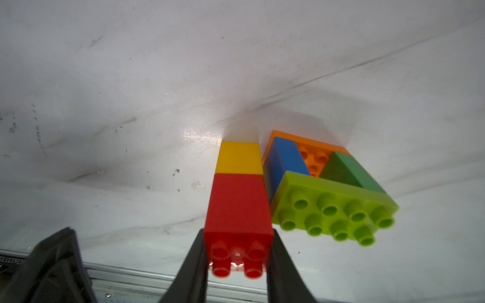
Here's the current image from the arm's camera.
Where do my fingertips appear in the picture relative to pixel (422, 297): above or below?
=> above
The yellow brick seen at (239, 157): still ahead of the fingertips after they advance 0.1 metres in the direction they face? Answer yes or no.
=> no
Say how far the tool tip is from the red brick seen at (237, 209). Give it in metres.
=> 0.024 metres
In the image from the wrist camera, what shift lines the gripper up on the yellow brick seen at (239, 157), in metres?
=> right 0.001 metres, up 0.026 metres
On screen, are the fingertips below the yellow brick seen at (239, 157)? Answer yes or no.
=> yes
